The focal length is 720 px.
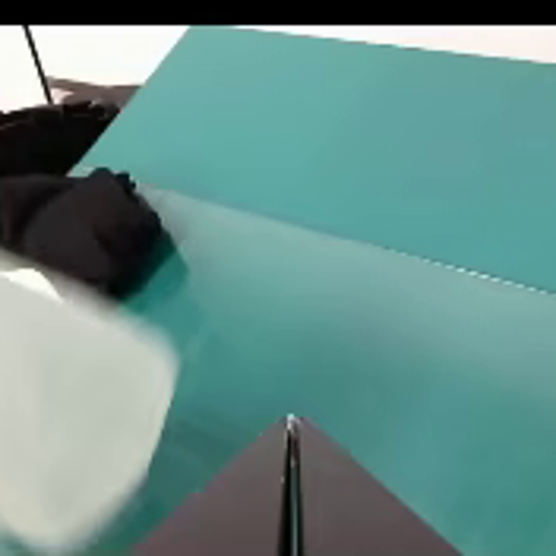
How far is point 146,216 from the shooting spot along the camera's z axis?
891 millimetres

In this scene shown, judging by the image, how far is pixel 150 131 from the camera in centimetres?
105.0

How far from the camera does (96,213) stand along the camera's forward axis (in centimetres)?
87.9

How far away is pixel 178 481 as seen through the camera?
0.689m

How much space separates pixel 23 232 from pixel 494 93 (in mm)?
614

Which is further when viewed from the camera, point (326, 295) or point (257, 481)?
point (326, 295)

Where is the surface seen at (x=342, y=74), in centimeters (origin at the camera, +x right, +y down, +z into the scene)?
(8.6, -27.2, 99.4)

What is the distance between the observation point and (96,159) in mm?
1047

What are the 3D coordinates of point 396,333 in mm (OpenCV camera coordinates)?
(117, 55, 720)

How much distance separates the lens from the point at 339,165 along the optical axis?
88.8 centimetres

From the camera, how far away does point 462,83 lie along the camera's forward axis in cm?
91.1

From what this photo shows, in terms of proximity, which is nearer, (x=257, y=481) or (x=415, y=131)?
(x=257, y=481)

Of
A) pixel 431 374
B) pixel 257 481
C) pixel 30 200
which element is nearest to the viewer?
pixel 257 481

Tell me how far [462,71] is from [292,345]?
42.7 cm

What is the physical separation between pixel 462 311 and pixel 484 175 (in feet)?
0.591

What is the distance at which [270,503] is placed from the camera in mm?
119

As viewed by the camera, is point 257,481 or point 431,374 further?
point 431,374

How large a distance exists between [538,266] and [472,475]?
225 mm

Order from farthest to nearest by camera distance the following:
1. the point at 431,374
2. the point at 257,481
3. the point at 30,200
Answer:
the point at 30,200 > the point at 431,374 > the point at 257,481

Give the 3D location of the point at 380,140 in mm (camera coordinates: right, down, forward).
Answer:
(124, -165, 894)

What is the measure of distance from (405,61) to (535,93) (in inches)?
7.13

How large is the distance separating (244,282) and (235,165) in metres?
0.195

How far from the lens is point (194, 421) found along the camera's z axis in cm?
72.7
